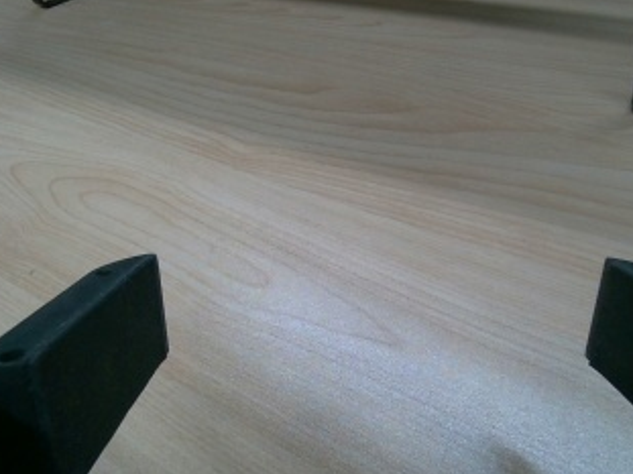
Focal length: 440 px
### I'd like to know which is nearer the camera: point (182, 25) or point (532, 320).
point (532, 320)

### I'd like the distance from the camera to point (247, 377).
~105 mm

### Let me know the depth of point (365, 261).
~128 mm

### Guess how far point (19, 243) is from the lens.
~142 mm

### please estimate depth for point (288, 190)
~154 mm

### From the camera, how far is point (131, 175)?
~165 mm

